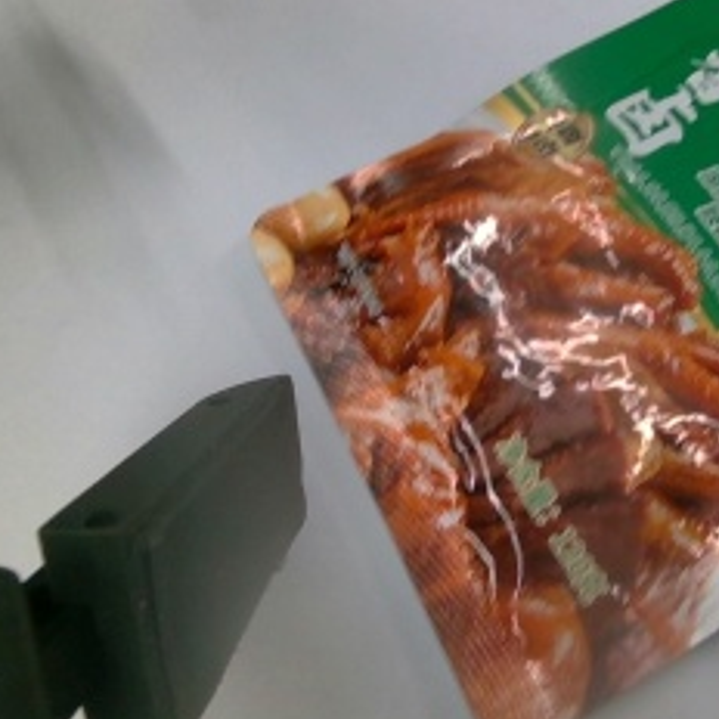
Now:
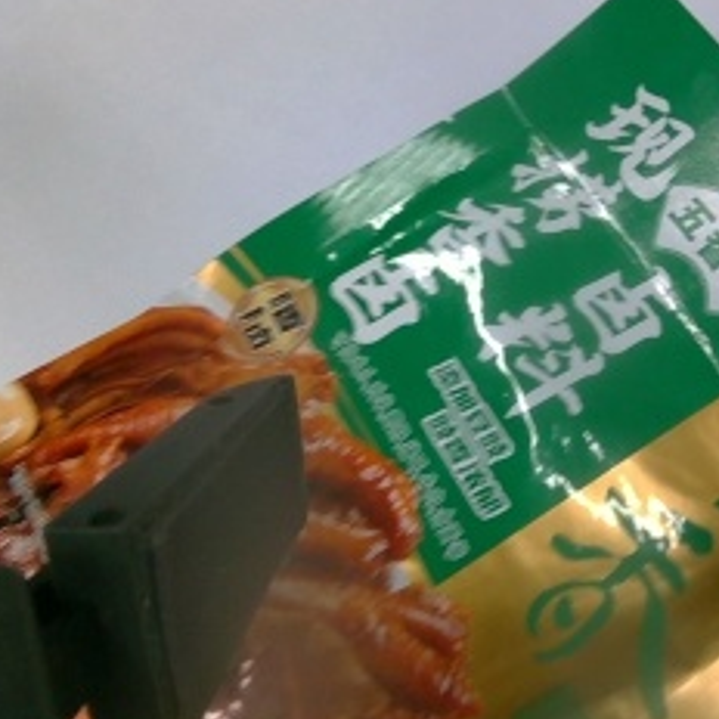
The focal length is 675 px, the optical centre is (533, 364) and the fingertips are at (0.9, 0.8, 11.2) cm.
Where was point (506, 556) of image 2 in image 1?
out of view
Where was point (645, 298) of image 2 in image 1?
out of view
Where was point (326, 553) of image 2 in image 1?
[624, 304]
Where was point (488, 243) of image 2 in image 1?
out of view
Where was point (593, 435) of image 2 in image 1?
out of view
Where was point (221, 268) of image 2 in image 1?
[504, 99]
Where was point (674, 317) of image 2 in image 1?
out of view
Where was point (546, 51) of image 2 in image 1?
out of view
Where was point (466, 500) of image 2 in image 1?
out of view
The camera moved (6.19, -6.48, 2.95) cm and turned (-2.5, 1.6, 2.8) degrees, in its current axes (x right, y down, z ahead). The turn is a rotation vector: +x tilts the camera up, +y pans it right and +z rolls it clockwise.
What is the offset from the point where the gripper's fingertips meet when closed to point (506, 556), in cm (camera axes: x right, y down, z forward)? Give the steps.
Same point in image 1: out of view, so can't triangulate
Depth ≈ 14.3 cm
Right of the camera = (x − centre x) × depth / focal length = (506 − 533) × 14.3 / 675 = -0.6 cm
Down from the camera = (y − centre y) × depth / focal length = (556 − 364) × 14.3 / 675 = 4.1 cm
Offset = (right, down, depth) − fingertips = (-0.6, 4.1, 14.3) − (0.9, 0.8, 11.2) = (-1.5, 3.3, 3.1) cm
Would the fingertips close on that exact spot? no
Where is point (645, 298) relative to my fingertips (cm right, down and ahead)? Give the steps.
Same point in image 1: out of view, so can't triangulate
Depth ≈ 16.4 cm
Right of the camera = (x − centre x) × depth / focal length = (645 − 533) × 16.4 / 675 = 2.7 cm
Down from the camera = (y − centre y) × depth / focal length = (298 − 364) × 16.4 / 675 = -1.6 cm
Offset = (right, down, depth) − fingertips = (2.7, -1.6, 16.4) − (0.9, 0.8, 11.2) = (1.8, -2.4, 5.2) cm
Would the fingertips close on that exact spot? no
